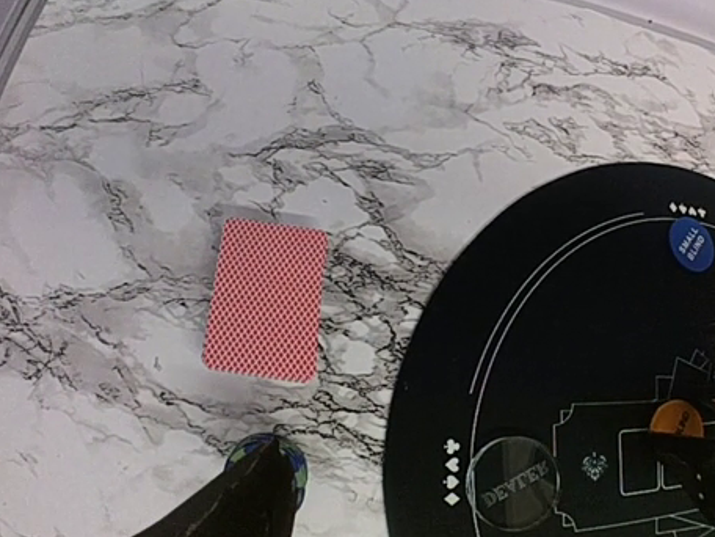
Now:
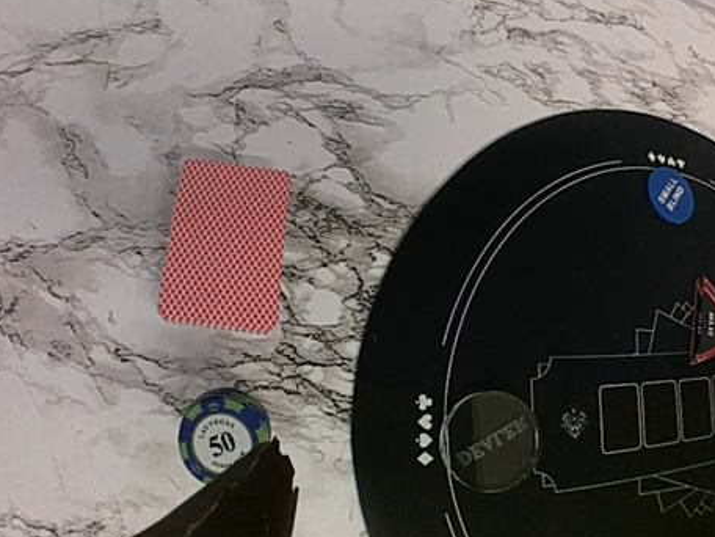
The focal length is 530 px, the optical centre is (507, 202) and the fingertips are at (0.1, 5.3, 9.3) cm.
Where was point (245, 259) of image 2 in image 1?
[284, 313]
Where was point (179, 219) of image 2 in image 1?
[222, 274]
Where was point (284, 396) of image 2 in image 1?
[320, 440]
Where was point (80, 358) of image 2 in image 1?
[127, 401]
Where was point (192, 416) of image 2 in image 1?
[234, 459]
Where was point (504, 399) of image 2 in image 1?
[527, 444]
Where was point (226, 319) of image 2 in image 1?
[267, 368]
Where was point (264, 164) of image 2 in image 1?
[301, 222]
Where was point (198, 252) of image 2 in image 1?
[240, 305]
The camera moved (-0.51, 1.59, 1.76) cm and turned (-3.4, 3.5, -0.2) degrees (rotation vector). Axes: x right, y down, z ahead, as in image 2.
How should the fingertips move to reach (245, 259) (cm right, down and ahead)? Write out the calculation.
Match in image 1: (284, 313)
Lens distortion: too large to triangulate
Depth by eye ~ 25.4 cm
Right of the camera ~ -13.7 cm
Down from the camera ~ 3.0 cm
Offset = (right, down, depth) - fingertips = (-13.7, 3.0, 25.4) - (0.1, 5.3, 9.3) = (-13.8, -2.3, 16.1) cm
If I closed now, would that point be between the fingertips? no
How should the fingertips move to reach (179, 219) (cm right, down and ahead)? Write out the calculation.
Match in image 1: (222, 274)
Lens distortion: too large to triangulate
Depth by eye ~ 24.4 cm
Right of the camera ~ -17.3 cm
Down from the camera ~ 0.9 cm
Offset = (right, down, depth) - fingertips = (-17.3, 0.9, 24.4) - (0.1, 5.3, 9.3) = (-17.4, -4.4, 15.1) cm
If I closed now, would that point be between the fingertips? no
